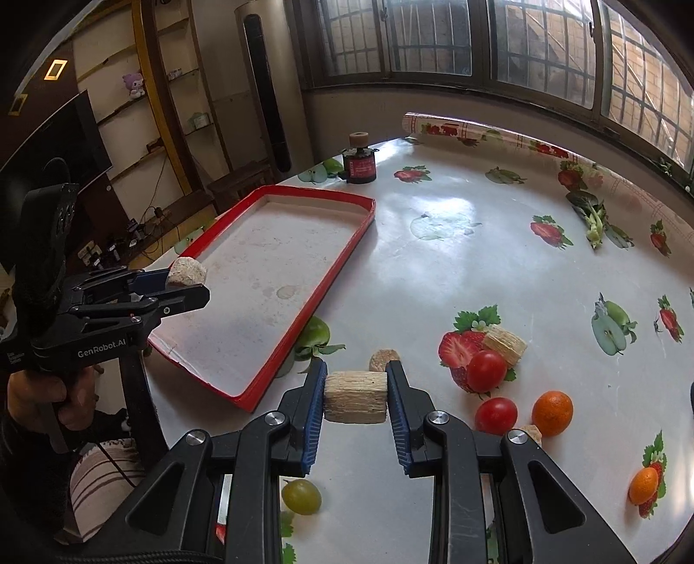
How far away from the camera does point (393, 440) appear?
176 millimetres

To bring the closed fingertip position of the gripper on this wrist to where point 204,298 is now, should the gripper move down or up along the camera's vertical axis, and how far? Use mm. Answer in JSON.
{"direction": "up", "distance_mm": 37}

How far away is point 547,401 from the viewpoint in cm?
15.0

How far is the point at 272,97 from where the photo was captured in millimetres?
1410

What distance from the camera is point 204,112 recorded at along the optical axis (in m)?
1.386

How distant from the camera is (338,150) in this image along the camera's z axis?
188.3 cm

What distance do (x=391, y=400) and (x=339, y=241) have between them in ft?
0.854

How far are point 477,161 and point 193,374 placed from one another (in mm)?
631

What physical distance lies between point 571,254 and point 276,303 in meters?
0.391

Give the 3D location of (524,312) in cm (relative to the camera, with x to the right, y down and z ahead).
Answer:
(17.4, 1.4, 23.3)

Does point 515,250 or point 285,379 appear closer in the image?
point 285,379

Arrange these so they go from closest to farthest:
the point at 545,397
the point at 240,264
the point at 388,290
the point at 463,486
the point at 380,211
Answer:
the point at 463,486 < the point at 545,397 < the point at 388,290 < the point at 240,264 < the point at 380,211

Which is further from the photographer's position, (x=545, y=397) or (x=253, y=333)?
(x=253, y=333)

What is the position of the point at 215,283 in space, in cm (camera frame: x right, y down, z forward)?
(-17.1, -1.9, 29.8)

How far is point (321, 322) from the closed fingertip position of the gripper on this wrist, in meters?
0.131

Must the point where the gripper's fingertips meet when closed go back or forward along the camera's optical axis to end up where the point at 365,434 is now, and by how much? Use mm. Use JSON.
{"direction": "forward", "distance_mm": 52}

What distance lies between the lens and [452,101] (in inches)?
41.32

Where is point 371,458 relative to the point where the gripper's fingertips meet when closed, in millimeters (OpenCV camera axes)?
(12, 79, 39)

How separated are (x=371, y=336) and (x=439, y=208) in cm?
24.0

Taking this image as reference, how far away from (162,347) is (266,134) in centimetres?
197.6

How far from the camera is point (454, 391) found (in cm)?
19.4

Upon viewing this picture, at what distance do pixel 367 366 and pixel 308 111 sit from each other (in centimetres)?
227.2

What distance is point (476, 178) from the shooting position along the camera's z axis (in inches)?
17.15

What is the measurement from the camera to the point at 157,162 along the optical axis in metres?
1.392

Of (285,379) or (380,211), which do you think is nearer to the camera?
(285,379)

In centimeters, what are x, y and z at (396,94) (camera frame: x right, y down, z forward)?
(25.2, -122.2, 124.0)

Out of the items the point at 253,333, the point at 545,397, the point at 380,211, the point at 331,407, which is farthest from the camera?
the point at 380,211
